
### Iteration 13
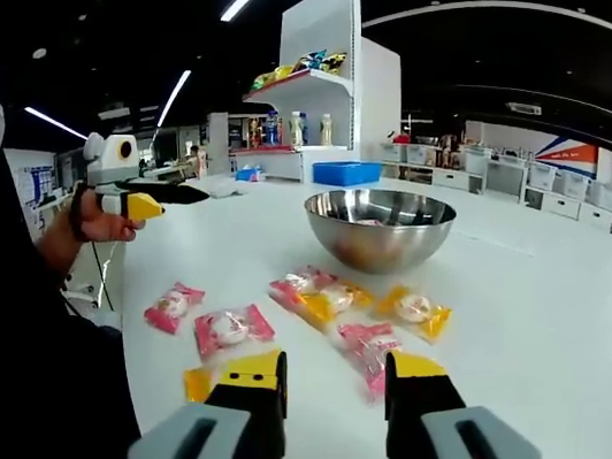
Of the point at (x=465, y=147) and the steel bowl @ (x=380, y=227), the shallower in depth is the steel bowl @ (x=380, y=227).
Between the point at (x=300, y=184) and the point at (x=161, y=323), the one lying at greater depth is the point at (x=300, y=184).
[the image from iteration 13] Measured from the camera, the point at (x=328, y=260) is 357 mm away.

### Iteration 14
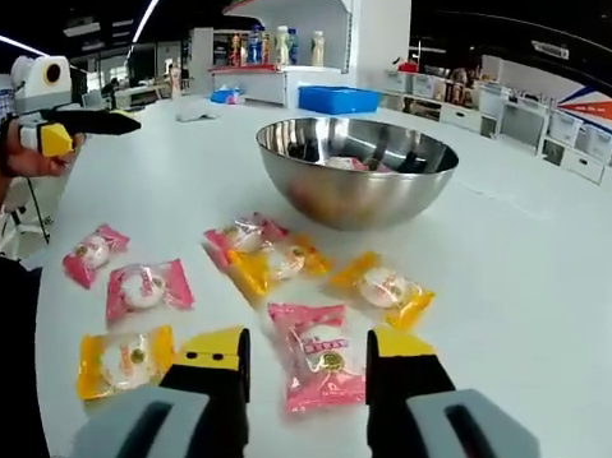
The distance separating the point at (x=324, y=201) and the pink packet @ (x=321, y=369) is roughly 120 mm.

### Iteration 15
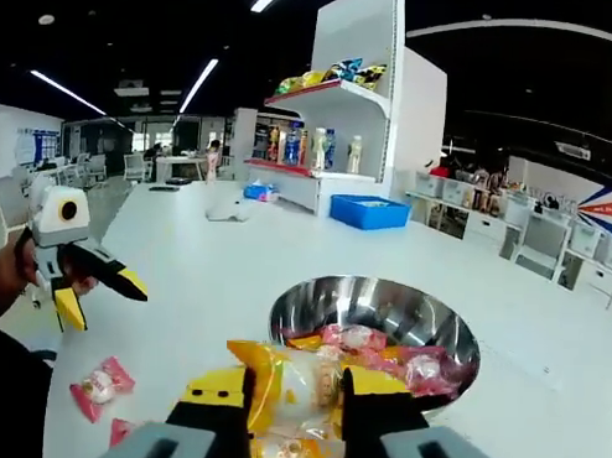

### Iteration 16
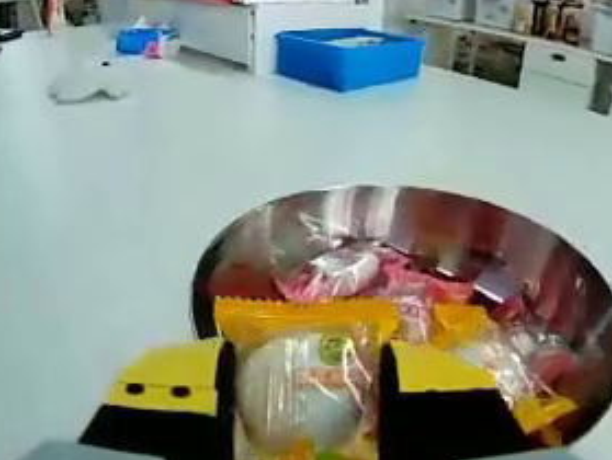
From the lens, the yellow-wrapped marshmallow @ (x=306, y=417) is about 102 mm away.
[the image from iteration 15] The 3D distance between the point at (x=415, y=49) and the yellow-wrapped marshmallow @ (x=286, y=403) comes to 4056 mm.
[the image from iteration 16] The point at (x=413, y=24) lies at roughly 2724 mm from the camera.
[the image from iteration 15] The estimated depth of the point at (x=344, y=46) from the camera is 1218 mm.
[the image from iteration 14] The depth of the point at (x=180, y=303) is 179 mm.
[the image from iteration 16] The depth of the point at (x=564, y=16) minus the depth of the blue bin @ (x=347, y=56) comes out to 1129 mm.
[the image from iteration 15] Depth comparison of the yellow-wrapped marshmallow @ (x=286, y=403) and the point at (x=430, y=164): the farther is the point at (x=430, y=164).
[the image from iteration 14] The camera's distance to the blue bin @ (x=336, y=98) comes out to 827 mm.
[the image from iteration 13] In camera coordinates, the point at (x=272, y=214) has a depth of 608 mm.
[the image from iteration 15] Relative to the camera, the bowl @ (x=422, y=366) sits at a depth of 207 mm.
